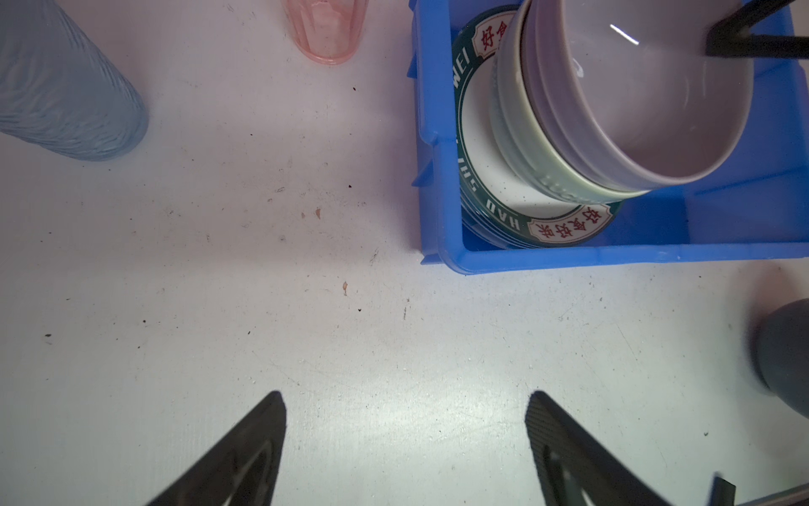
[request] Would lifting the lettered plate at column 564, row 227 straight up in the picture leave it on the right side of the image?
[reply] Yes.
[request] Would the lettered plate at column 564, row 227 appear on the left or right if this photo were shown mirrored?
[reply] Left.
